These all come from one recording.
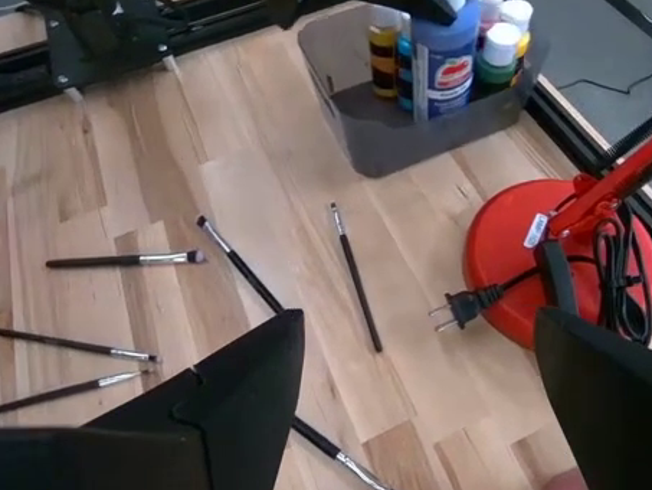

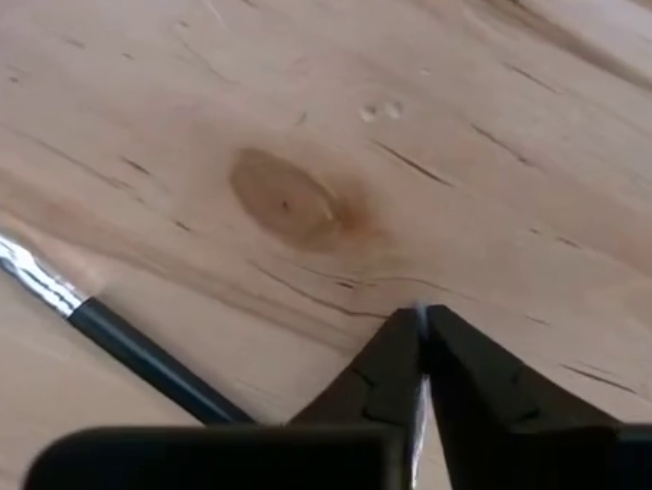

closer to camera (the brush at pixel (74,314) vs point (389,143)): point (389,143)
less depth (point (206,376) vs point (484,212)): point (484,212)
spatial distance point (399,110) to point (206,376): 6.8 centimetres
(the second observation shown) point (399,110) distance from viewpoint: 7.8 centimetres
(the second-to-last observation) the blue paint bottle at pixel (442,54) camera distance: 34.9 centimetres
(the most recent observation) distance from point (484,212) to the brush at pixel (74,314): 8.4 centimetres
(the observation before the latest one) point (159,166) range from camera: 47.5 centimetres
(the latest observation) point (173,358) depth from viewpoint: 10.3 centimetres
